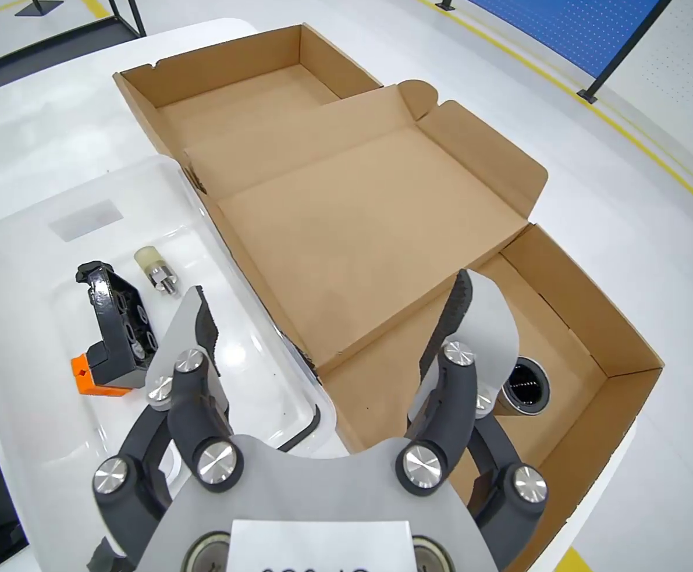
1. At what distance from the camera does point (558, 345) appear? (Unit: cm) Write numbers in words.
Thirty-five centimetres.
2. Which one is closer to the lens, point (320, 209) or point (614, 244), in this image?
Point (320, 209).
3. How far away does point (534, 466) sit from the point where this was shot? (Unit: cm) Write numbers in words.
Twenty-nine centimetres.
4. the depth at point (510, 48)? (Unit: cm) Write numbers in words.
Two hundred three centimetres.
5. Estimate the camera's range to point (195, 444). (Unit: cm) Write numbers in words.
Seven centimetres.
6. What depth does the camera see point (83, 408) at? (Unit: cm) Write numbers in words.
Twenty-four centimetres.
